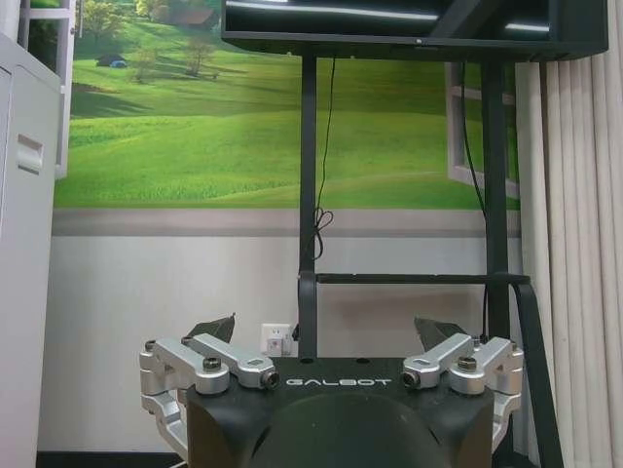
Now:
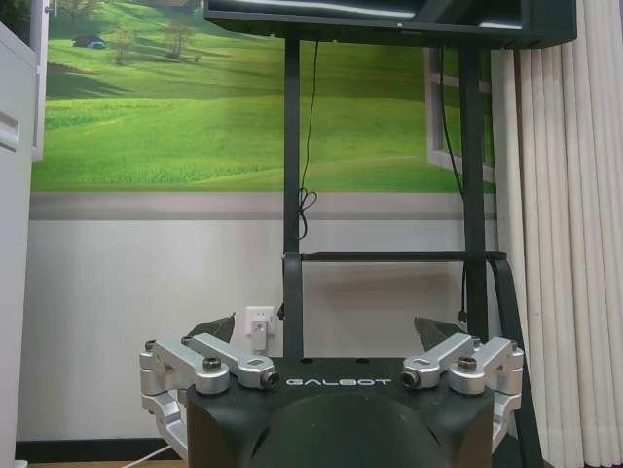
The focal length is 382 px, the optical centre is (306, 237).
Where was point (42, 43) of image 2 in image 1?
[67, 64]
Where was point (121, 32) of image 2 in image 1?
[142, 51]
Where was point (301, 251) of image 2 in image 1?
[316, 271]
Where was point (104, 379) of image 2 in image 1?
[122, 393]
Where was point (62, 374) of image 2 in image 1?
[82, 387]
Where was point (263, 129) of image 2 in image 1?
[280, 145]
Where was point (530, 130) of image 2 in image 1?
[556, 145]
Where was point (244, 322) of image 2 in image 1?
[260, 339]
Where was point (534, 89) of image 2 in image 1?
[562, 102]
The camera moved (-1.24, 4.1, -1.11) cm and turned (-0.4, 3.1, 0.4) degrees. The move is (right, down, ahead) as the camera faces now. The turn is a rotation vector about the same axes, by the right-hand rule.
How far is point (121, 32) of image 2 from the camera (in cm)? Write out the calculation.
Match in image 1: (142, 51)
Lens distortion: small
Without the rotation = (142, 51) rotated by (0.4, -3.1, -0.4) degrees = (115, 44)
Parallax in y = 44 - 32 = 12 px
Pixels from centre = 44 - 237 = -193 px
Depth = (focal length × move down - pixels from centre × move ahead) / parallax = (382 × 4.1 - (-193) × (-1.11)) / 12 = (1566.2 - 214.23) / 12 = 1351.97 / 12 = 112.7 cm
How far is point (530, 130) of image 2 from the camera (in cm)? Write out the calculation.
Match in image 1: (556, 145)
Lens distortion: small
Without the rotation = (556, 145) rotated by (0.4, -3.1, -0.4) degrees = (527, 144)
Parallax in y = 144 - 130 = 14 px
Pixels from centre = 144 - 237 = -93 px
Depth = (focal length × move down - pixels from centre × move ahead) / parallax = (382 × 4.1 - (-93) × (-1.11)) / 14 = (1566.2 - 103.23) / 14 = 1462.97 / 14 = 104.5 cm
